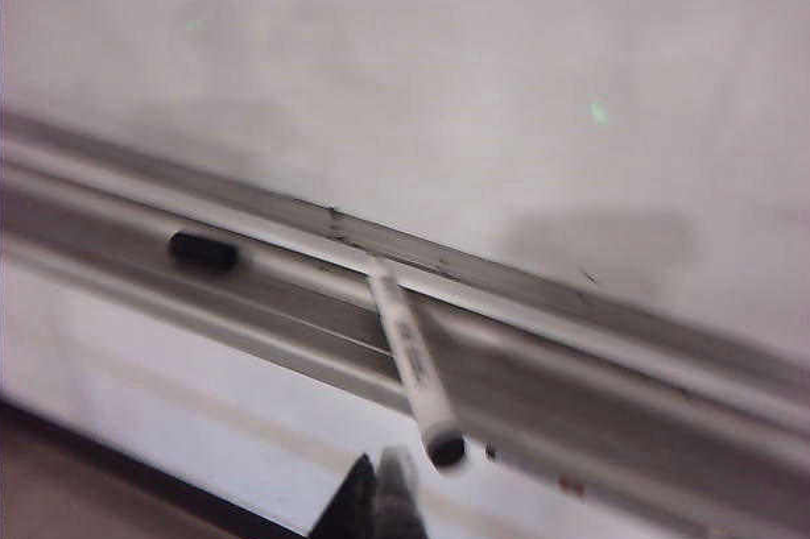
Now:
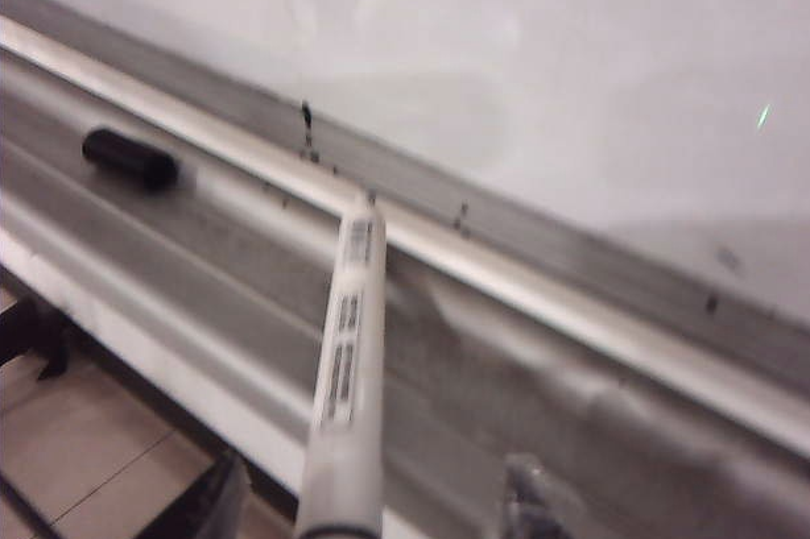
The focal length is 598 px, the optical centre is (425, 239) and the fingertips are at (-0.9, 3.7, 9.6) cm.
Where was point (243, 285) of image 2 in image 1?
[314, 324]
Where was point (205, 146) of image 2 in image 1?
[256, 237]
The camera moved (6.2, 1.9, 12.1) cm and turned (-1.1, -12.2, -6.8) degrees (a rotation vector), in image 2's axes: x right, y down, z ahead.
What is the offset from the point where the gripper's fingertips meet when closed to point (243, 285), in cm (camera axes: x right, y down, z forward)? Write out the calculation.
In image 1: (314, 324)
Lens distortion: small
Corrected for the turn = (314, 324) rotated by (1.1, 12.2, 6.8) degrees = (434, 305)
Parallax in x = 434 − 243 = 191 px
Pixels from centre = 434 − 425 = 9 px
Depth = (focal length × move right − pixels from centre × move ahead) ÷ parallax = (598 × 6.2 − 9 × 12.1) ÷ 191 = (3707.6 − 108.9) ÷ 191 = 3598.7 ÷ 191 = 18.8 cm
Right of the camera = (x − centre x) × depth ÷ focal length = (243 − 425) × 18.8 ÷ 598 = -5.7 cm
Down from the camera = (y − centre y) × depth ÷ focal length = (285 − 239) × 18.8 ÷ 598 = 1.4 cm
From the fingertips = (right, down, depth) − fingertips = (-5.7, 1.4, 18.8) − (-0.9, 3.7, 9.6) = (-4.8, -2.3, 9.2) cm
Between the fingers? no
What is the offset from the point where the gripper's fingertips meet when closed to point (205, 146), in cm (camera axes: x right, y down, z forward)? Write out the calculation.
In image 1: (256, 237)
Lens distortion: small
Corrected for the turn = (256, 237) rotated by (1.1, 12.2, 6.8) degrees = (389, 214)
Parallax in x = 389 − 205 = 184 px
Pixels from centre = 389 − 425 = -36 px
Depth = (focal length × move right − pixels from centre × move ahead) ÷ parallax = (598 × 6.2 − (-36) × 12.1) ÷ 184 = (3707.6 − (-435.6)) ÷ 184 = 4143.2 ÷ 184 = 22.5 cm
Right of the camera = (x − centre x) × depth ÷ focal length = (205 − 425) × 22.5 ÷ 598 = -8.3 cm
Down from the camera = (y − centre y) × depth ÷ focal length = (146 − 239) × 22.5 ÷ 598 = -3.5 cm
From the fingertips = (right, down, depth) − fingertips = (-8.3, -3.5, 22.5) − (-0.9, 3.7, 9.6) = (-7.4, -7.2, 12.9) cm
Between the fingers? no
